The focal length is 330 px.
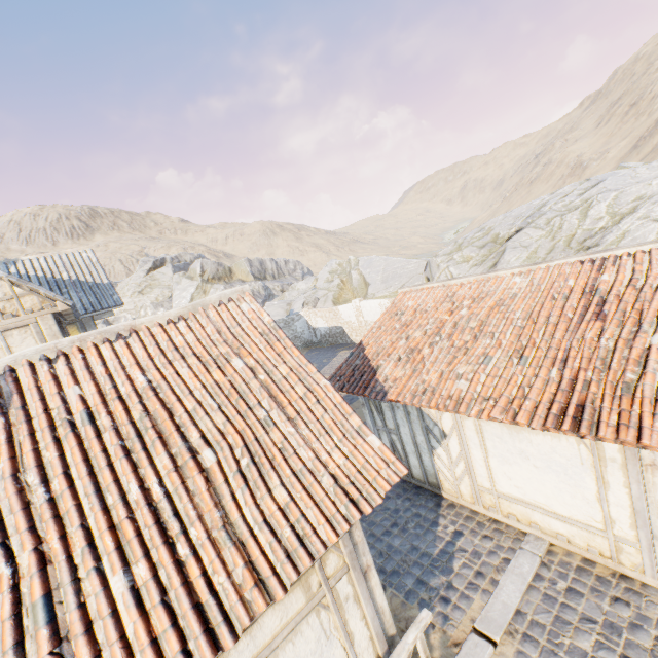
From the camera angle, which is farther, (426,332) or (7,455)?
(426,332)

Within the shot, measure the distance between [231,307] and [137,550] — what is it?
378 centimetres

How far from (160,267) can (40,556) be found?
61.7m

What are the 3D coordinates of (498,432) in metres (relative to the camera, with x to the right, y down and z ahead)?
(3.11, 1.90, 6.05)

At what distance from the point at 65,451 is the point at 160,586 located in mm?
1928

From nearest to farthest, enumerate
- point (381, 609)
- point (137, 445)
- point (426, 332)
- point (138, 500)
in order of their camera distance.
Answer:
point (138, 500)
point (137, 445)
point (381, 609)
point (426, 332)

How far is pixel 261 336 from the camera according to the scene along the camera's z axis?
5625 mm

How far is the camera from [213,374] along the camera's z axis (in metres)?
4.97

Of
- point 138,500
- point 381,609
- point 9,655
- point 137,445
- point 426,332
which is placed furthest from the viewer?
point 426,332

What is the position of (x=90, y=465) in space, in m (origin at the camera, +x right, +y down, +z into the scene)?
(-2.74, 1.57, 3.79)

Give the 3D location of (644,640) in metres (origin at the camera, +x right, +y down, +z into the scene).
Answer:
(4.20, 4.14, 4.38)

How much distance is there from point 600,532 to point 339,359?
16.9 m

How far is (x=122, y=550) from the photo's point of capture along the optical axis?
3314 millimetres

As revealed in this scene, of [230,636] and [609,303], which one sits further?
[609,303]

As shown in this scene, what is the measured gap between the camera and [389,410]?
8258mm

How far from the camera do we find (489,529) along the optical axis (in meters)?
6.61

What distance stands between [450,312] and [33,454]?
7.72 meters

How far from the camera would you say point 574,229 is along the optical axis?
1466 cm

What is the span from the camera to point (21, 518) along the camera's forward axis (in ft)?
10.8

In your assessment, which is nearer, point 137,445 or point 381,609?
point 137,445

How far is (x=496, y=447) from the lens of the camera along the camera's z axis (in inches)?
244

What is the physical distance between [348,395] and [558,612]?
10864mm

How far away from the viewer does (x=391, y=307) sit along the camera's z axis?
10008 mm
